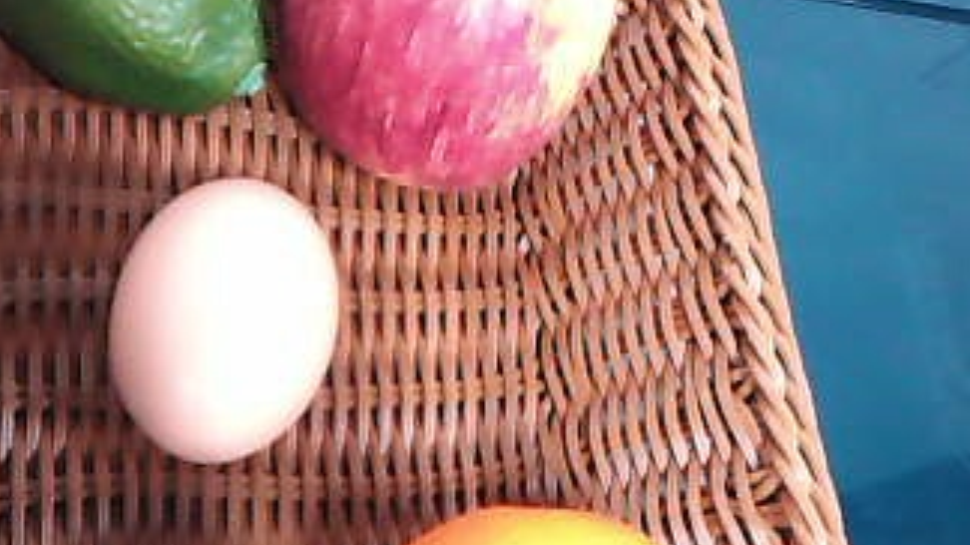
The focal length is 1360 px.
- If you cut the photo vertically between the red apple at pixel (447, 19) and the egg at pixel (226, 285), would the egg at pixel (226, 285) be on the right-hand piece?
- No.
- From the camera's view, can you rule out the egg at pixel (226, 285) being to the left of the red apple?
- No.
